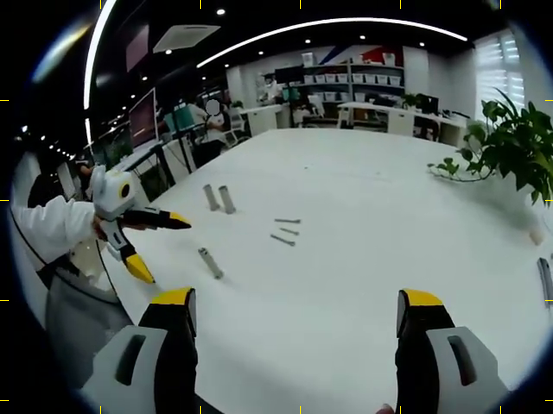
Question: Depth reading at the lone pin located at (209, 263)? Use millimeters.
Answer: Roughly 247 millimeters.

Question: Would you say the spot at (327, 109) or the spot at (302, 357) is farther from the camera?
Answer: The spot at (327, 109).

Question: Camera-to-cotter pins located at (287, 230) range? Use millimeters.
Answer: Roughly 340 millimeters.

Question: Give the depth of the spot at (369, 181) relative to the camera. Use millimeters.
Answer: Roughly 450 millimeters.

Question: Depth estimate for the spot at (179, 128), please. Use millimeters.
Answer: Roughly 1580 millimeters.

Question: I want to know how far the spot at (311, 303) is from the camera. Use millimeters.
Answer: Roughly 219 millimeters.

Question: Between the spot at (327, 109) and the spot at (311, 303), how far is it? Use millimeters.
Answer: Roughly 5464 millimeters.

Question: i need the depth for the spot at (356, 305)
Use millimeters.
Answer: Roughly 204 millimeters.

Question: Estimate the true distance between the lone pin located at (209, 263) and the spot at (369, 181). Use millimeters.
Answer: Roughly 419 millimeters.

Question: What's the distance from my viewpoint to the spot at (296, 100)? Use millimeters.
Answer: Roughly 3578 millimeters.

